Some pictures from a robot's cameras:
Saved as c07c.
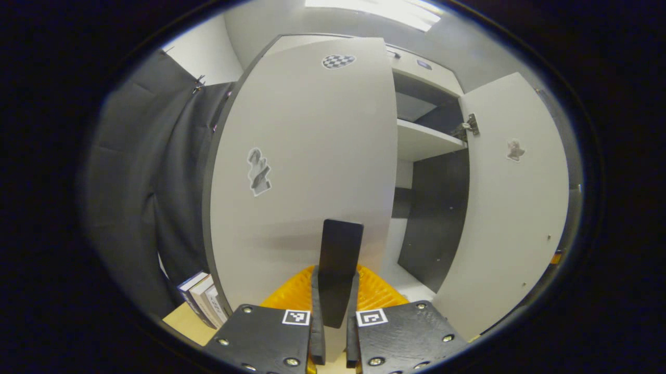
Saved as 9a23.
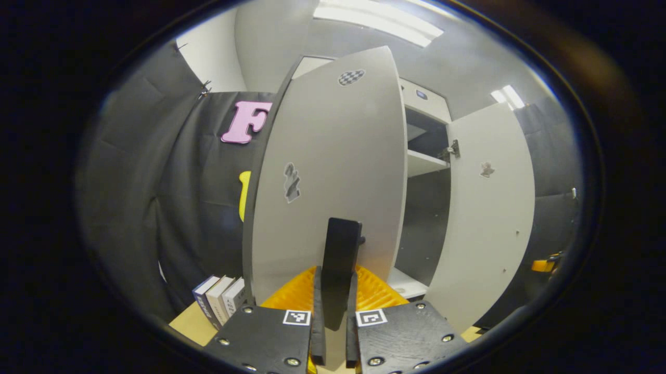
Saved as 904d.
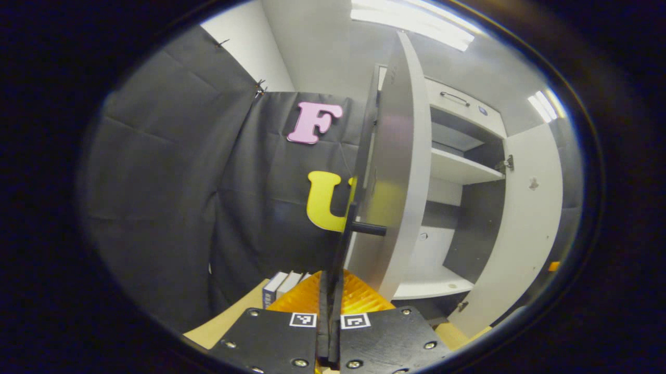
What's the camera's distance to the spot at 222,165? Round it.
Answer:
approx. 29 inches
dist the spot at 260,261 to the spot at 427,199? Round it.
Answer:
approx. 35 inches
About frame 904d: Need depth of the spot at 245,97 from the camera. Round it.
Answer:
approx. 31 inches
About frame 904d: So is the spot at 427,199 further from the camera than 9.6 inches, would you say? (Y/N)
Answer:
Y
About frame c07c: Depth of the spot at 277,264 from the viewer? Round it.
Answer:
approx. 8 inches
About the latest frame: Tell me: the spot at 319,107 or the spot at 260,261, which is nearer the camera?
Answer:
the spot at 260,261
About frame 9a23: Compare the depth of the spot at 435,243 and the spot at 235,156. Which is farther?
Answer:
the spot at 235,156
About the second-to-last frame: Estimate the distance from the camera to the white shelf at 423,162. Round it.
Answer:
approx. 16 inches
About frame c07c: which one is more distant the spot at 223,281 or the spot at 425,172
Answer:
the spot at 425,172
